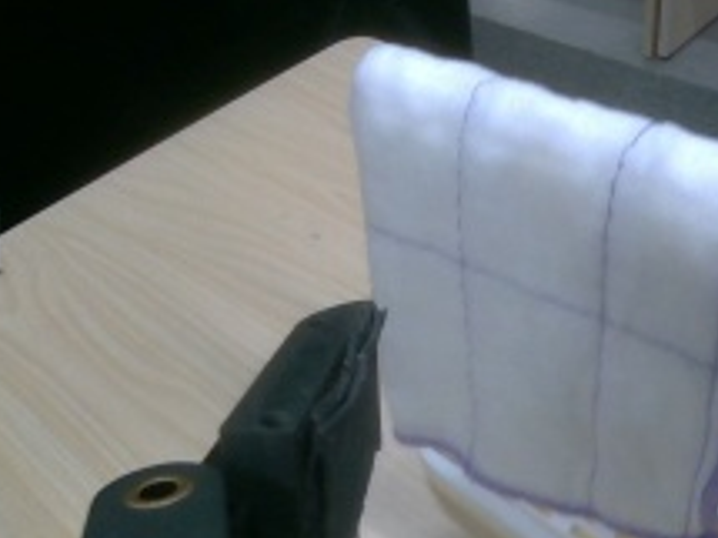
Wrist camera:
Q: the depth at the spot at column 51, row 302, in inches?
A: ~18.9 inches.
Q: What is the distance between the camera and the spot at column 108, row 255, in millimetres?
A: ~503 millimetres.
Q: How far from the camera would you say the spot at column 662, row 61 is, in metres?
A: ~1.668 metres.
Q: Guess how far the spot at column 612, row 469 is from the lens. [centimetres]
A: ~19.8 centimetres.
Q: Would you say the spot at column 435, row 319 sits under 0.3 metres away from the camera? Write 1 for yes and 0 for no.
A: 1
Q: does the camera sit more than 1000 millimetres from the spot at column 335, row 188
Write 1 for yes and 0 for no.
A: 0
